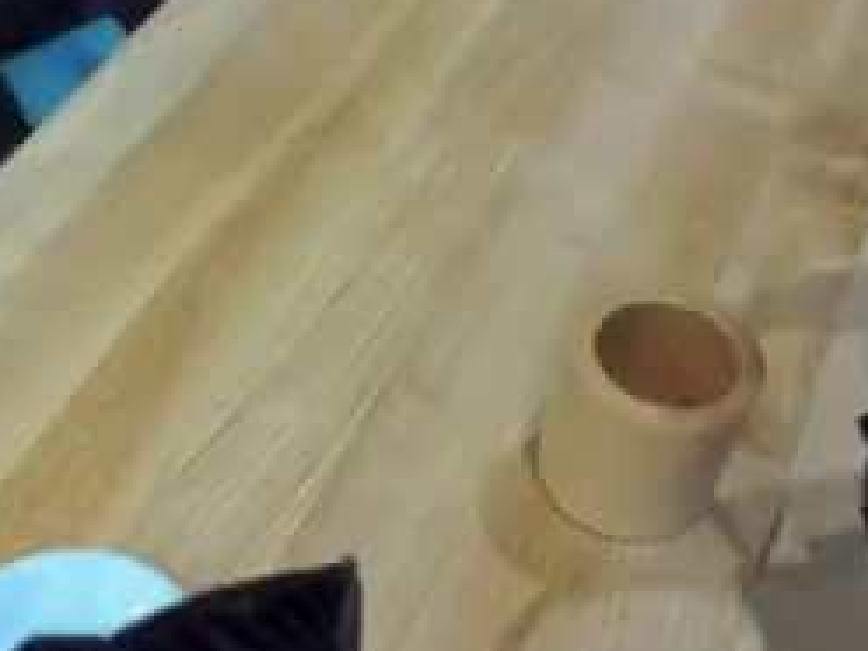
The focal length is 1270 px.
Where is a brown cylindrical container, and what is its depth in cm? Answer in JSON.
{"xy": [663, 376], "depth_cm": 40.9}
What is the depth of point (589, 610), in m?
0.394
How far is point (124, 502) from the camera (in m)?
0.406
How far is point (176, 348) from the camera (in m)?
0.447
